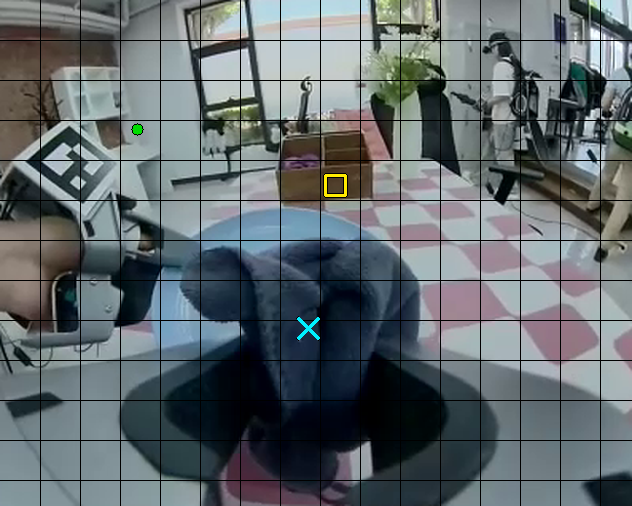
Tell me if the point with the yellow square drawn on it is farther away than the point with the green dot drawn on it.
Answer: No
